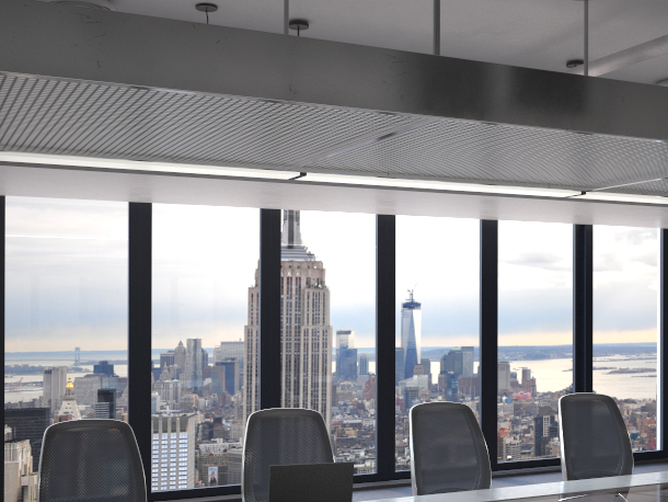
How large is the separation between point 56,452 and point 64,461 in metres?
0.06

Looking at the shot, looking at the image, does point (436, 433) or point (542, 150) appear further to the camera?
point (436, 433)

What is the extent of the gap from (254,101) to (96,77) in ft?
1.63

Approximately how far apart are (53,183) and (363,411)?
11.9 ft

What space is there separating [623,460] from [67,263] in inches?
184

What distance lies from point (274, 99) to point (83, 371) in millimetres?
5710

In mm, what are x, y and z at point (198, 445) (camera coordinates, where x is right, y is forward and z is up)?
(-1161, 8373, -1675)

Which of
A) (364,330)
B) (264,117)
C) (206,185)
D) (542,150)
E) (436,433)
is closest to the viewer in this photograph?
(264,117)

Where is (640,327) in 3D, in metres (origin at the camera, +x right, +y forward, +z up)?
(3.30, 10.28, -0.82)

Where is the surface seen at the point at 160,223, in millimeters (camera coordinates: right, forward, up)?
(-1461, 8347, 231)

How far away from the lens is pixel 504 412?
9.61m

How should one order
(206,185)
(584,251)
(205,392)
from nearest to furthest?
(206,185) → (205,392) → (584,251)

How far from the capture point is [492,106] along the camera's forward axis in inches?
123

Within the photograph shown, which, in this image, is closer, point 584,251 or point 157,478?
point 157,478

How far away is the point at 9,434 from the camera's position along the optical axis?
7.78m

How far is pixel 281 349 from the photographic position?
8716 mm

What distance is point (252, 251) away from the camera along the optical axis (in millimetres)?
8658

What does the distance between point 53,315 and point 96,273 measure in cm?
48

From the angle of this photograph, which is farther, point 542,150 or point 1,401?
point 1,401

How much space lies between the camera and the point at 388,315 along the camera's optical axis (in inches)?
360

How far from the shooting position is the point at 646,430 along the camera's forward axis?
1026cm

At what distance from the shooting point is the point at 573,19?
557 centimetres

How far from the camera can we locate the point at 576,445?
5.68 meters
